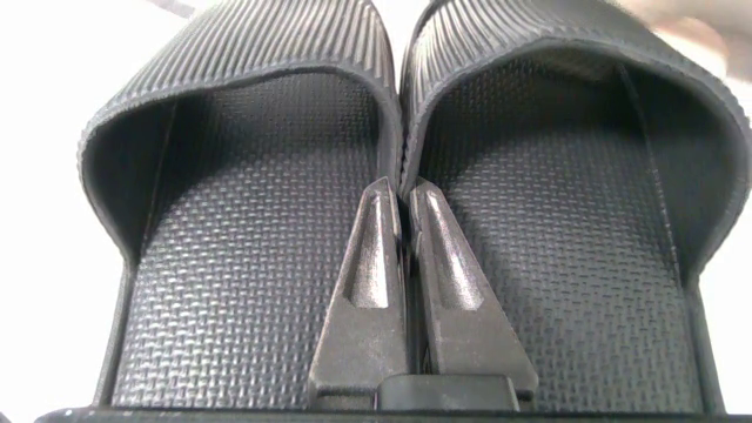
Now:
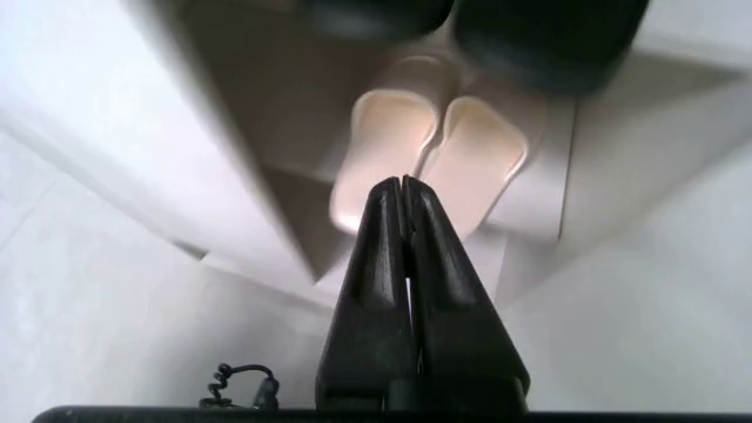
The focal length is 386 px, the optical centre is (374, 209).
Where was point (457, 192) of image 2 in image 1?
hidden
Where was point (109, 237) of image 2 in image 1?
hidden
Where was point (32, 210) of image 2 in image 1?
hidden
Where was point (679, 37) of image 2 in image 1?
out of view
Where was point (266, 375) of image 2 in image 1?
hidden
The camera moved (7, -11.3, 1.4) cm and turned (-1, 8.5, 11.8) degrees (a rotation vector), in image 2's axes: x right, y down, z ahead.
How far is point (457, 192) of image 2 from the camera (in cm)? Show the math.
Same point in image 1: hidden, so can't triangulate
Depth by eye: about 39.7 cm
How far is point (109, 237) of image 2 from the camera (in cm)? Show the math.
Same point in image 1: hidden, so can't triangulate
Depth by eye: about 85.3 cm
